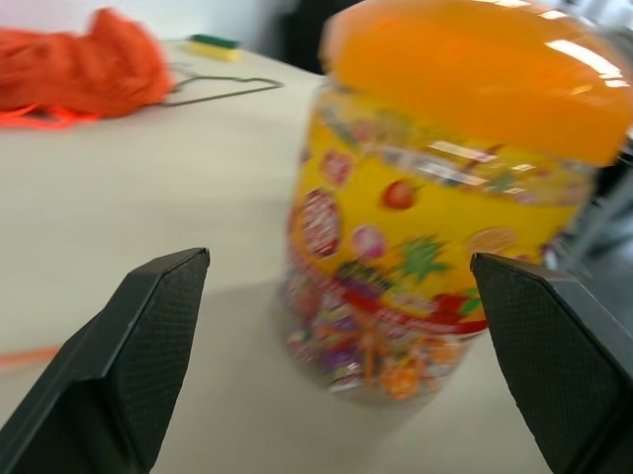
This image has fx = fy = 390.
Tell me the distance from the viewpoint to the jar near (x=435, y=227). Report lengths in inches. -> 5.5 inches.
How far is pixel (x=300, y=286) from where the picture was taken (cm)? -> 20.4 centimeters.
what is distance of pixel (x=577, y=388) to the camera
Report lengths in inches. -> 2.5 inches.
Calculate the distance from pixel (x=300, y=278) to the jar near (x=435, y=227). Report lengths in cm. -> 8.3 centimeters.
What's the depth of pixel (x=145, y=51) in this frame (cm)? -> 50.0 centimeters.
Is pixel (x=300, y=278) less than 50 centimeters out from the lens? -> Yes.
